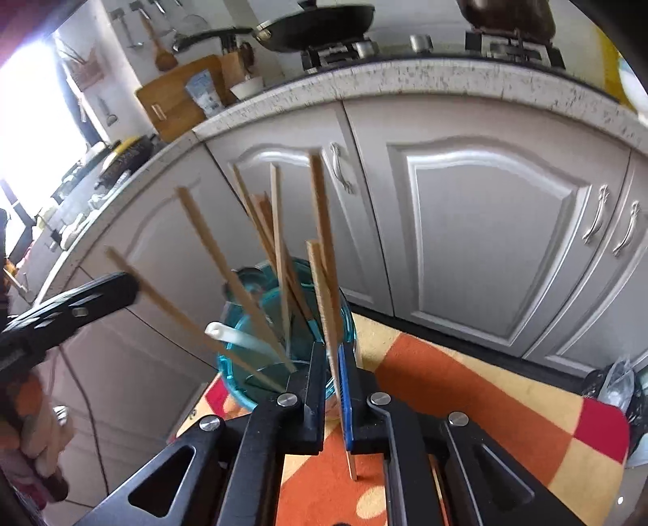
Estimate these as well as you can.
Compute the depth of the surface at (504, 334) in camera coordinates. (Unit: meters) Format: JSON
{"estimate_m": 0.528}
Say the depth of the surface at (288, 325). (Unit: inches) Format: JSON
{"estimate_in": 8.5}
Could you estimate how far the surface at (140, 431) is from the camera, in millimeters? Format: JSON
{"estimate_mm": 574}
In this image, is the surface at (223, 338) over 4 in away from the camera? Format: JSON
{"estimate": true}
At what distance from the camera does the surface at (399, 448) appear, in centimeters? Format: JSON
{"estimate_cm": 5.4}
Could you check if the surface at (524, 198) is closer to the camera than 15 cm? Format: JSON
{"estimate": false}
